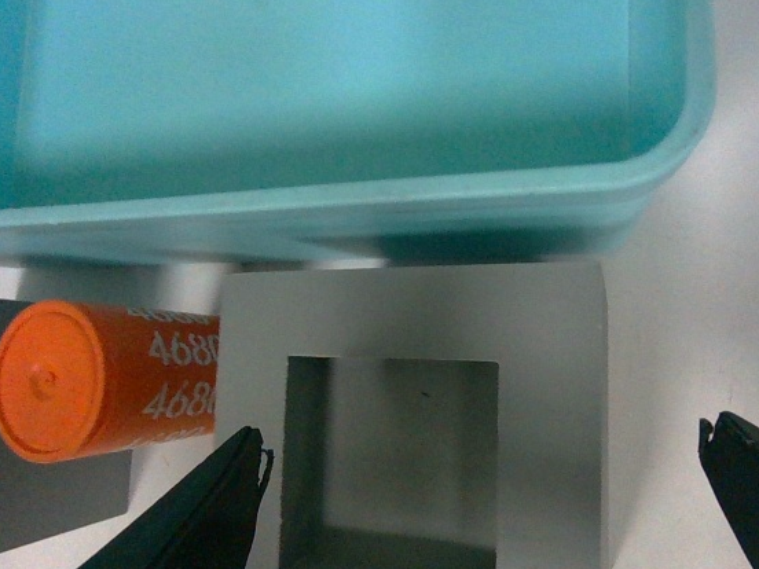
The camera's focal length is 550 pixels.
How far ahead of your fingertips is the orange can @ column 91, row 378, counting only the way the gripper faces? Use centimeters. 4.4
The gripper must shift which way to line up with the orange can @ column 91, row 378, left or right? left
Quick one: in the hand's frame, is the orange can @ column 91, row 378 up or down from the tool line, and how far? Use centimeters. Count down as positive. 2.2
